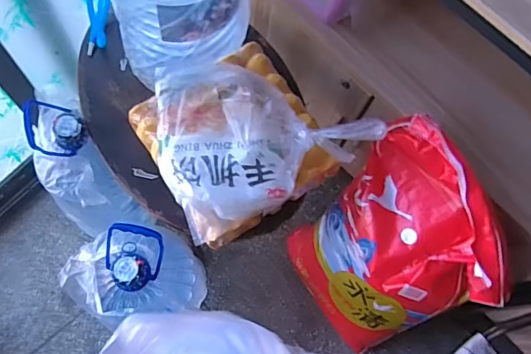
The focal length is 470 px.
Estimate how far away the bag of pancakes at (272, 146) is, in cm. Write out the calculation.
Opposite edges: (193, 241), (379, 120)
Real span ≈ 38.6 cm
Span in the image = √((379 - 193)² + (241 - 120)²) = 222 px
Depth = focal length · real span / span in the image = 470 · 38.6 / 222 = 81.7 cm
